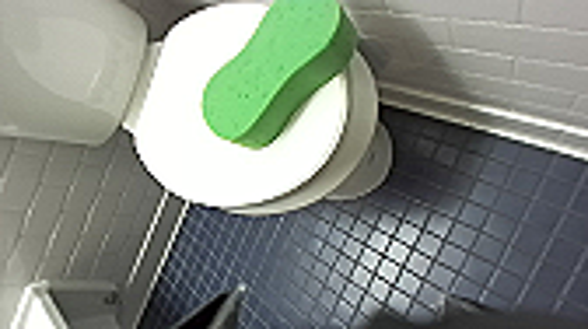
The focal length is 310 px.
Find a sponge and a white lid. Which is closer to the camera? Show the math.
Sponge: at (295, 54), depth ≈ 37.7 cm
White lid: at (218, 173), depth ≈ 50.4 cm
Comparison: 37.7 < 50.4
Closer to the camera: sponge
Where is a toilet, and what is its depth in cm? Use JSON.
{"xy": [96, 82], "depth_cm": 66.1}
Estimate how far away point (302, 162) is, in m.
0.42
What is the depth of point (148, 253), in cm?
119.6
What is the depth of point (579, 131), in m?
0.52
